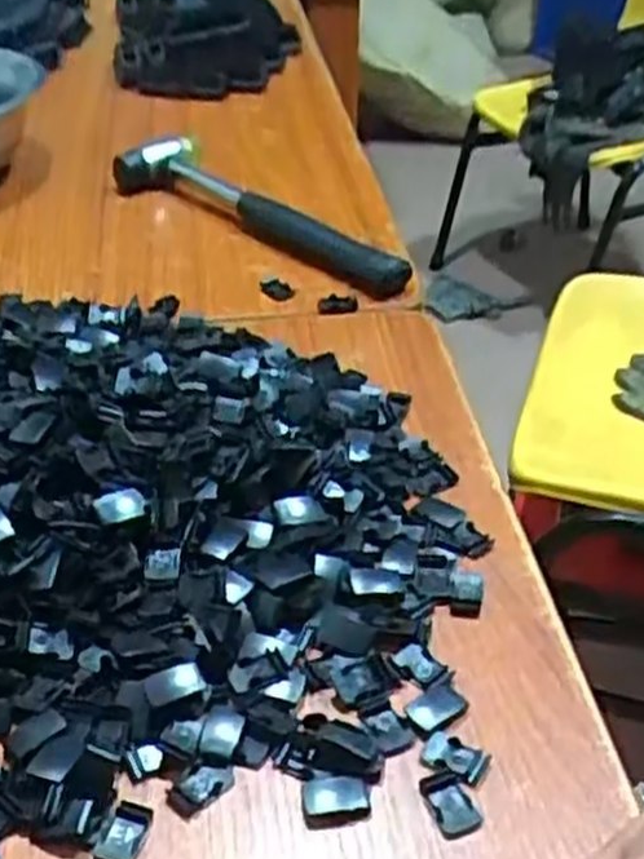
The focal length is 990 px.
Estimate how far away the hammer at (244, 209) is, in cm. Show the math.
Edges: (114, 156), (411, 276)
True size across the line of sight ≈ 18.5 cm
Size in the image = √((411 − 114)² + (276 − 156)²) = 320 px
Distance = focal length × true size / size in the image = 990 × 18.5 / 320 = 57.2 cm
